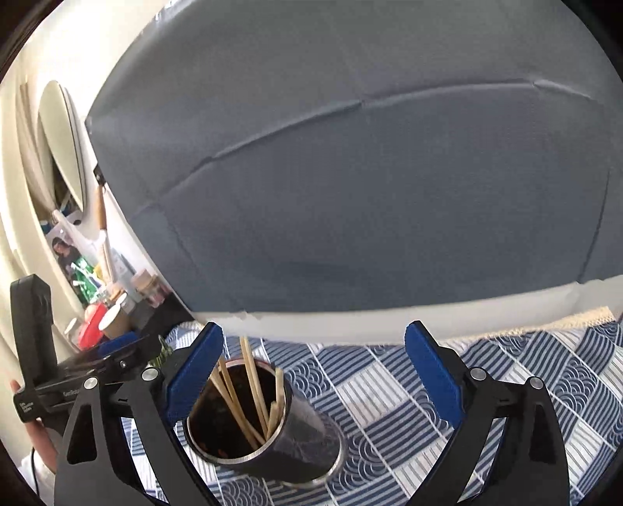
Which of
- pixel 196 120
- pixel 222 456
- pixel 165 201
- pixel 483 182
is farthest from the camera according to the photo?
pixel 165 201

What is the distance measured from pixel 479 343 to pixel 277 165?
36.8 cm

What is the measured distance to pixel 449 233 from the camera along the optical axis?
264mm

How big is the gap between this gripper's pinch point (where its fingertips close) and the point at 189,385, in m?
0.07

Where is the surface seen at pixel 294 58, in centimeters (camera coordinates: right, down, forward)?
(-1.8, -21.6, 19.0)

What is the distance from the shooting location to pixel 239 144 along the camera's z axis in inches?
10.78

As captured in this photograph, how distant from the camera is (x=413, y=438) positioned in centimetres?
20.6

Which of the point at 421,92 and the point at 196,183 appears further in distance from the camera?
the point at 196,183

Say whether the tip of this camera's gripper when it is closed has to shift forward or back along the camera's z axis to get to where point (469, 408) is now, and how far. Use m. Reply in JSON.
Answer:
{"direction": "back", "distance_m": 0.079}

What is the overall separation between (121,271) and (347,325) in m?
0.69

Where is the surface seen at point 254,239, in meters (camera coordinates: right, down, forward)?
(-0.088, -0.031, 0.368)

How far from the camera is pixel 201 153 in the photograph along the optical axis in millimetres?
296

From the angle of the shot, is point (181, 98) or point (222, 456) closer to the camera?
point (222, 456)

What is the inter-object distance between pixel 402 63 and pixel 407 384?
1.240 ft

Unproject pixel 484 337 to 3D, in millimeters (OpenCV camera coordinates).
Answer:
(251, 114, 266)

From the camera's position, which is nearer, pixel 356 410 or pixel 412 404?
pixel 412 404

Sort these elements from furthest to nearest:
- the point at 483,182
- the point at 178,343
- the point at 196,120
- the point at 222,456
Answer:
the point at 178,343
the point at 196,120
the point at 483,182
the point at 222,456

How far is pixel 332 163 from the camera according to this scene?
0.26m

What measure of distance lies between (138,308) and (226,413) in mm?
612

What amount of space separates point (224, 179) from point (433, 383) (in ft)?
1.10

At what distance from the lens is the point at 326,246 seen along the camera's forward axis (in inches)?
13.20

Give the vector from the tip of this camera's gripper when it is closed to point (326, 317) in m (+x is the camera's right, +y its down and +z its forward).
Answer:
(0.028, 0.072, 0.307)

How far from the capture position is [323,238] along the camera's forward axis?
32.8 centimetres

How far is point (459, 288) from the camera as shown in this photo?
309 mm

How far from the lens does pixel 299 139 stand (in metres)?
0.25

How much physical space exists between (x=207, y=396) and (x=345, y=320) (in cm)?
28.5

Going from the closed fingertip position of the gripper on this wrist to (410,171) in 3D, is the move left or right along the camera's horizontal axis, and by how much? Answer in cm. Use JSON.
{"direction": "right", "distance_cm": 10.9}
